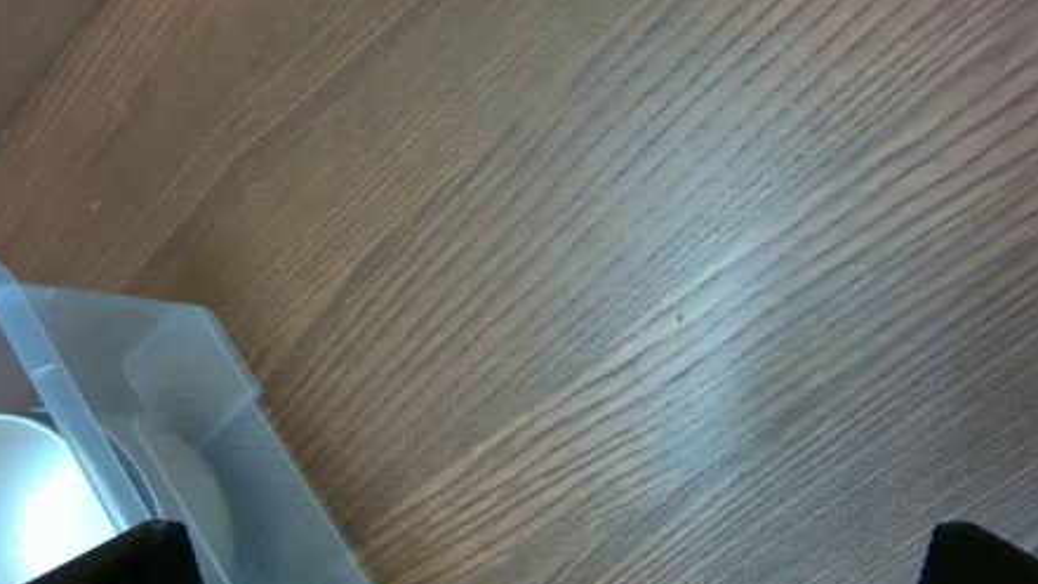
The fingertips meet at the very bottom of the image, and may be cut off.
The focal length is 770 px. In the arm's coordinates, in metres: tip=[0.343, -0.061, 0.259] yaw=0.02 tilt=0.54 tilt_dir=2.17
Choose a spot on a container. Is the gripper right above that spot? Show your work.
Container: pixel (78, 359)
Going straight down, the gripper lands at: (735, 372)
Gap right in the picture ≈ -0.275 m
Gap up in the picture ≈ 0.006 m
Picture right, in the arm's axes = (cos(yaw), sin(yaw)) = (cos(0.02), sin(0.02)) = (1.000, 0.020)
Picture up, in the arm's axes = (-sin(yaw), cos(yaw)) = (-0.020, 1.000)
Move = gap right * picture right + gap up * picture up = -0.275 * (1.000, 0.020) + 0.006 * (-0.020, 1.000) = (-0.275, 0.000) m
Target = tip + move = (0.343, -0.061) + (-0.275, 0.000) = (0.068, -0.061) m
Length of the move = sqrt((-0.275)^2 + 0.000^2) = 0.275 m
Lined up (within 0.02 m)? 0.275 >= 0.02, so no
